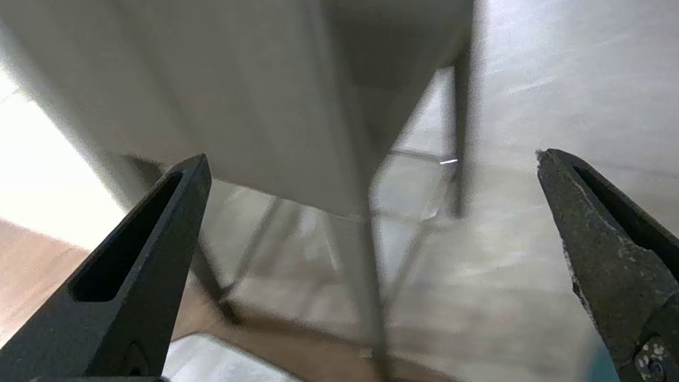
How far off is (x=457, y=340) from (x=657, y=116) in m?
0.849

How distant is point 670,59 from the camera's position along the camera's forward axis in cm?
132.1

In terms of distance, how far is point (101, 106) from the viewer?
1.404 ft

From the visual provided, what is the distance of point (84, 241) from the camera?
1.178 m

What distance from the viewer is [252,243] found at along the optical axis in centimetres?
109.2

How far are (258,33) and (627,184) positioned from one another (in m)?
1.078

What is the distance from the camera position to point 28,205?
129.7 cm

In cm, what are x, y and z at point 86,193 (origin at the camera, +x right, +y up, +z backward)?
(-73.1, -0.8, -129.1)

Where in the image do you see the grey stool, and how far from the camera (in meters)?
(172,68), 0.338 meters

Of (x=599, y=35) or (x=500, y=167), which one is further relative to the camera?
(x=599, y=35)

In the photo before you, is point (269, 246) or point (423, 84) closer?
point (423, 84)

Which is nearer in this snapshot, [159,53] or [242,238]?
[159,53]

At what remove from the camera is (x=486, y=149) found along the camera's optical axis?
1.195 meters

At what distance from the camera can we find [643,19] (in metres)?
1.459

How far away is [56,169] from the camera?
4.549ft

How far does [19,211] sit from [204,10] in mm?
1321

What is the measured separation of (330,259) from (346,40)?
1.938 ft

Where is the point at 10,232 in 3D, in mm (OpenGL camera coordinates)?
(-911, -116, -1237)
